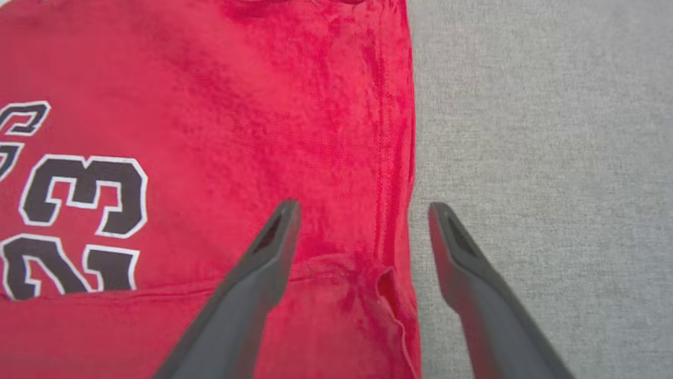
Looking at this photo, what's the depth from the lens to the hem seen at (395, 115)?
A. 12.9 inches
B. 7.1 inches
B
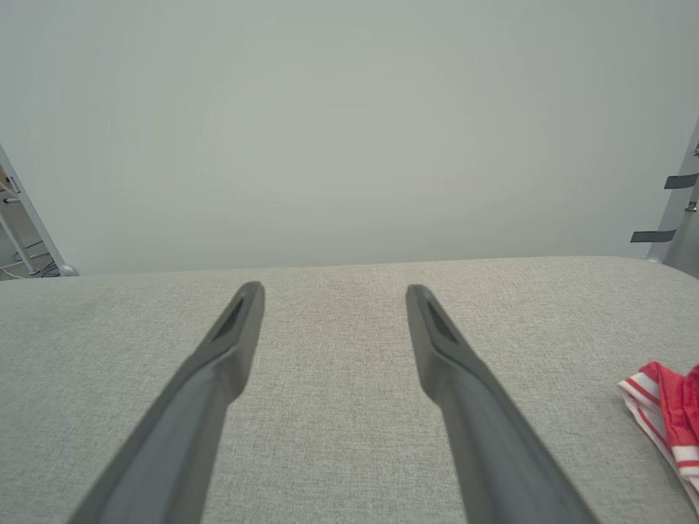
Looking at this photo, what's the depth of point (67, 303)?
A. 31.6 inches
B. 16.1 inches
B
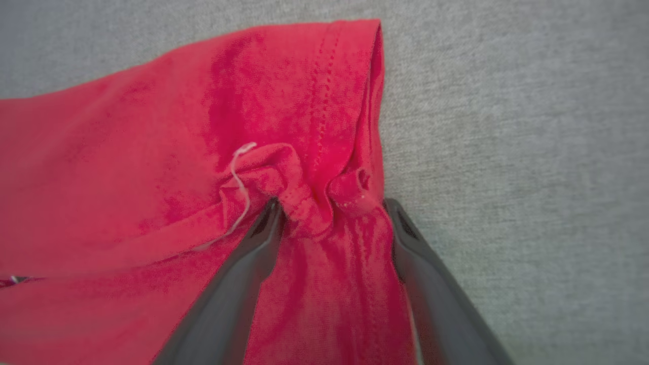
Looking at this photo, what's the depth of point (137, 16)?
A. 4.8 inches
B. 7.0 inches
A
